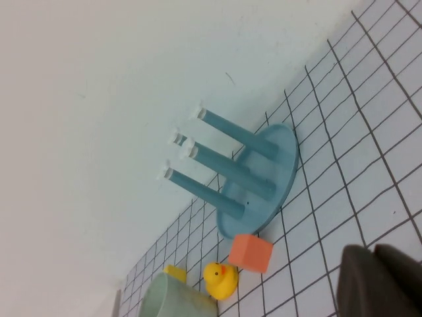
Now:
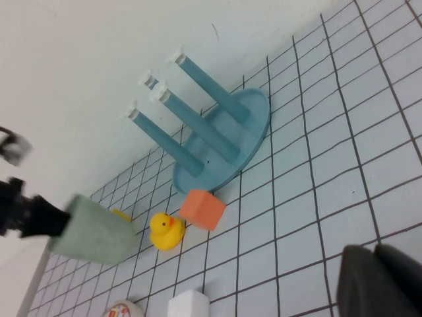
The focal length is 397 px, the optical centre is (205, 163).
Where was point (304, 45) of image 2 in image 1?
[318, 72]
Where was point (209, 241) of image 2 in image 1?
[263, 284]
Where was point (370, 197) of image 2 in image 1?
[412, 214]
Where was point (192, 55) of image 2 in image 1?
[213, 104]
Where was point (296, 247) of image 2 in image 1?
hidden
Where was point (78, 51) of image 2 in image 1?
[109, 124]
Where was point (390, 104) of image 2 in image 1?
[412, 116]
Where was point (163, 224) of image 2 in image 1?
[216, 273]
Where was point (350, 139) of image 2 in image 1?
[380, 158]
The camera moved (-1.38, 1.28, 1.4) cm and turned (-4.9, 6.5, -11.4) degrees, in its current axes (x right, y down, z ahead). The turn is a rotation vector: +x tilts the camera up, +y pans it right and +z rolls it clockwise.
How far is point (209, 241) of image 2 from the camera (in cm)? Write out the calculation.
In image 1: (263, 284)
Lens distortion: small
With the camera's turn undone = (263, 284) rotated by (4.9, -6.5, 11.4) degrees = (196, 252)
Shift in x = 196 − 209 = -13 px
Pixels from centre = 196 − 205 = -9 px
Depth = (focal length × move right − pixels from centre × move ahead) / shift = (397 × (-1.38) − (-9) × 1.4) / (-13) = (-547.86 − (-12.6)) / (-13) = -535.26 / (-13) = 41.2 cm
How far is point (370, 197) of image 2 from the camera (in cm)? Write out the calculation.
In image 1: (412, 214)
Lens distortion: small
With the camera's turn undone = (412, 214) rotated by (4.9, -6.5, 11.4) degrees = (346, 211)
Shift in x = 346 − 370 = -24 px
Pixels from centre = 346 − 205 = 141 px
Depth = (focal length × move right − pixels from centre × move ahead) / shift = (397 × (-1.38) − 141 × 1.4) / (-24) = (-547.86 − 197.4) / (-24) = -745.26 / (-24) = 31.1 cm
